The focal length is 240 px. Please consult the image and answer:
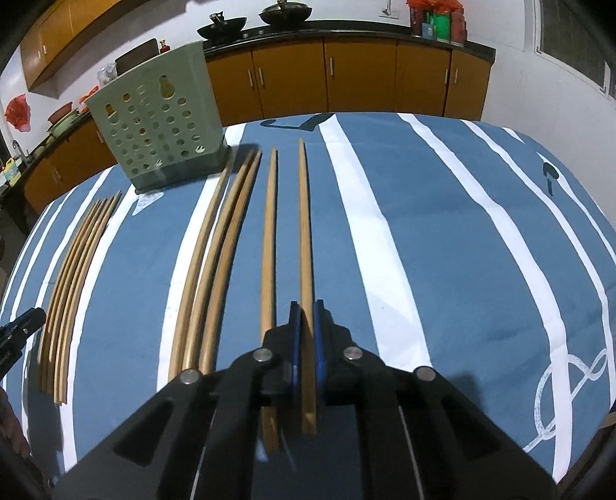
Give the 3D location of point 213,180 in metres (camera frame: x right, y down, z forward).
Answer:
(-0.097, -0.073, 0.225)

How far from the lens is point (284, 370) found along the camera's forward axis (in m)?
0.071

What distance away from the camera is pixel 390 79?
1.050 metres

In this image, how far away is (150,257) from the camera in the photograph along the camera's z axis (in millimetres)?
168

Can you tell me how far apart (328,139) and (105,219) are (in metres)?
0.289

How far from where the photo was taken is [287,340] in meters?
0.088

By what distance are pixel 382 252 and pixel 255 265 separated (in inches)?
3.38

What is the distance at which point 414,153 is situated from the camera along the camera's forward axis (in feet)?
0.761

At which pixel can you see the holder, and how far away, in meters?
(162, 119), 0.172 meters

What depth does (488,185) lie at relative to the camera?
0.194 meters

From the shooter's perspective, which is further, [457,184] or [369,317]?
[457,184]

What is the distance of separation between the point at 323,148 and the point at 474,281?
0.199m

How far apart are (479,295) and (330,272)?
0.340 ft

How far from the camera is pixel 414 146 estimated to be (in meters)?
0.242

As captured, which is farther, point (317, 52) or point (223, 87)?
point (223, 87)

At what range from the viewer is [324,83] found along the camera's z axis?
107.8 cm

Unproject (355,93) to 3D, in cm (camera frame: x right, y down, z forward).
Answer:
(28.3, -91.2, 113.3)
